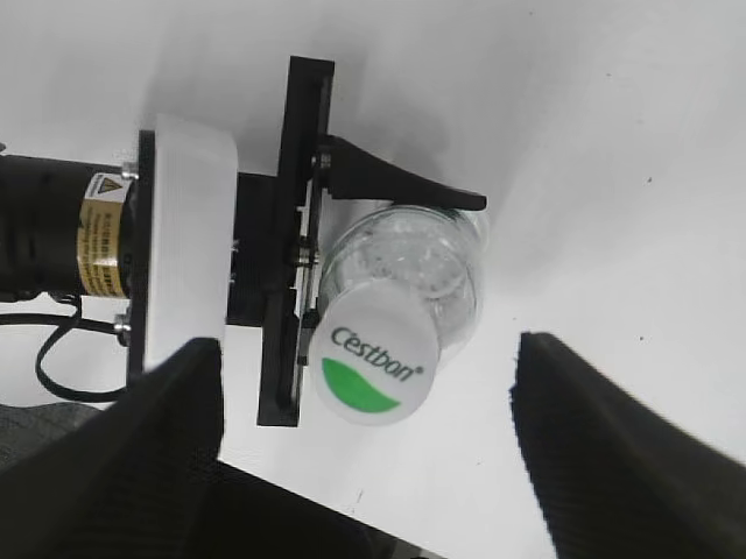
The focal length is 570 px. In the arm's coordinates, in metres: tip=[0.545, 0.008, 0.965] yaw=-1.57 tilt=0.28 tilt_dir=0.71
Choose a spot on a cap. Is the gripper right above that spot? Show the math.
Cap: at (371, 358)
Going straight down, the gripper lands at: (380, 353)
Gap right in the picture ≈ -0.002 m
Gap up in the picture ≈ -0.002 m
Picture right, in the arm's axes = (cos(yaw), sin(yaw)) = (cos(-1.57), sin(-1.57)) = (0.001, -1.000)
Picture up, in the arm's axes = (-sin(yaw), cos(yaw)) = (1.000, 0.001)
Move = gap right × picture right + gap up × picture up = -0.002 × (0.001, -1.000) + (-0.002) × (1.000, 0.001) = (-0.002, 0.002) m
Goal = tip + move = (0.545, 0.008) + (-0.002, 0.002) = (0.543, 0.010) m
Distance to move = √((-0.002)² + 0.002²) = 0.003 m
Lined up (within 0.02 m)? 0.003 < 0.02, so yes
